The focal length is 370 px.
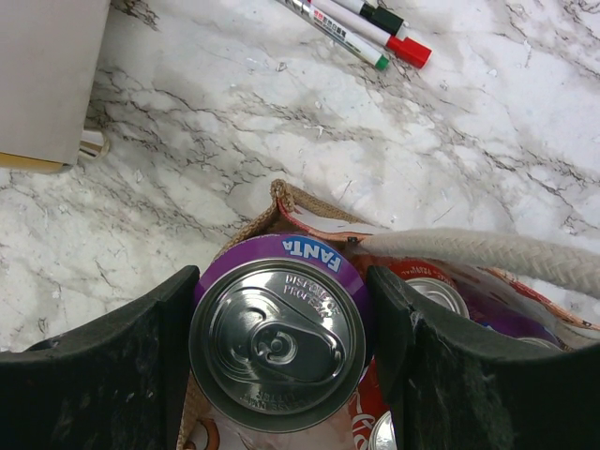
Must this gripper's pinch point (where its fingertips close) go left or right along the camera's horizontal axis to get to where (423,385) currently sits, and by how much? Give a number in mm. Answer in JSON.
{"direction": "right", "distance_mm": 34}

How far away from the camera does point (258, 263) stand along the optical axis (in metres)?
0.112

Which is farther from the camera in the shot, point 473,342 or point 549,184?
point 549,184

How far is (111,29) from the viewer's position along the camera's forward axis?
28.9 centimetres

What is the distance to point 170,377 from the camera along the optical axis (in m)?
0.104

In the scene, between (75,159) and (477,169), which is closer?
(75,159)

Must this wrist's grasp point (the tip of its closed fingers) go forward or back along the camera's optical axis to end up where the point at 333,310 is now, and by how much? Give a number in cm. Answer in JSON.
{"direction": "back", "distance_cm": 3.7}

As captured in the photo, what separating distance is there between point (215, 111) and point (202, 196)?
6.9 centimetres

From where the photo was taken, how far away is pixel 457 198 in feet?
0.986

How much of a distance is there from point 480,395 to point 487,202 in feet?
0.908

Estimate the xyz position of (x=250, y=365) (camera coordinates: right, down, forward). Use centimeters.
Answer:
(-1.5, 4.1, 11.0)

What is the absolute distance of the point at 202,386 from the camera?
11.1 cm

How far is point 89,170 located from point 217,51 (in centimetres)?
14.1

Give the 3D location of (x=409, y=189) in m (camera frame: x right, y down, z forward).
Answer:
(0.087, -0.030, 0.300)

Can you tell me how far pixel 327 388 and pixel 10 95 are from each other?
174 mm

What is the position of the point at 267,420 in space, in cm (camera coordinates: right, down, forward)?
(-1.0, 5.9, 11.1)

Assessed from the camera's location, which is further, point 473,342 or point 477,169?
point 477,169

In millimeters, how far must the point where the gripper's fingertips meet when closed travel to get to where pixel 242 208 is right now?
161

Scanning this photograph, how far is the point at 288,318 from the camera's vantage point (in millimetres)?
110

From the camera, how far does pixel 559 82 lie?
0.294 meters

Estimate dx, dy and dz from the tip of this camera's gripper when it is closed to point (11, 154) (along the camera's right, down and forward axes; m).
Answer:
(-0.121, -0.050, 0.011)

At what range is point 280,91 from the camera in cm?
29.3

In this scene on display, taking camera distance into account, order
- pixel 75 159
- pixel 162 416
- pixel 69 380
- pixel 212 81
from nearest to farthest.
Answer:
1. pixel 69 380
2. pixel 162 416
3. pixel 75 159
4. pixel 212 81

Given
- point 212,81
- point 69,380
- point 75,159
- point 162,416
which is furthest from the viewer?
point 212,81

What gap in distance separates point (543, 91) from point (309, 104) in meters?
0.189

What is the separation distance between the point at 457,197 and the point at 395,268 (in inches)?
5.36

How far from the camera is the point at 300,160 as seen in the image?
0.977ft
